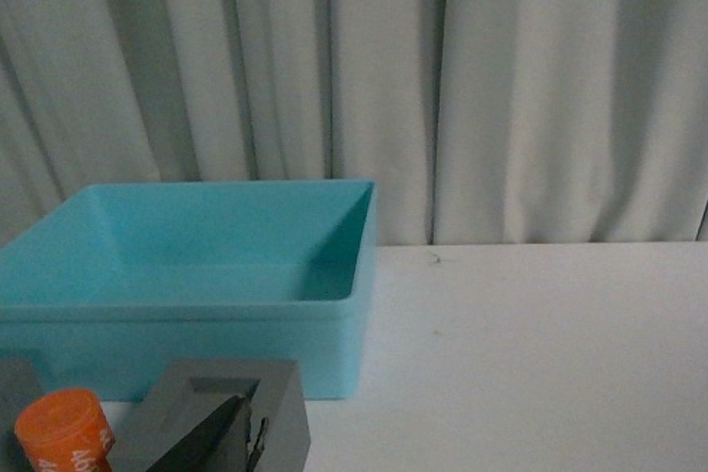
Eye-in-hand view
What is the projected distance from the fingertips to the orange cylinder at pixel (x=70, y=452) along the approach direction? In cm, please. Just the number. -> 16.7
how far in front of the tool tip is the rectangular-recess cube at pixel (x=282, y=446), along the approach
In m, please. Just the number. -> 0.182
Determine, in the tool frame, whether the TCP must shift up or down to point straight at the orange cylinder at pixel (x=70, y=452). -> down
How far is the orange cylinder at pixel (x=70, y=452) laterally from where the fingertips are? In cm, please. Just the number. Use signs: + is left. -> 21.6
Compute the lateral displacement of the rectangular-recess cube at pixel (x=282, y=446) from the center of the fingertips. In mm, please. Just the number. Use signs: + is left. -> 92
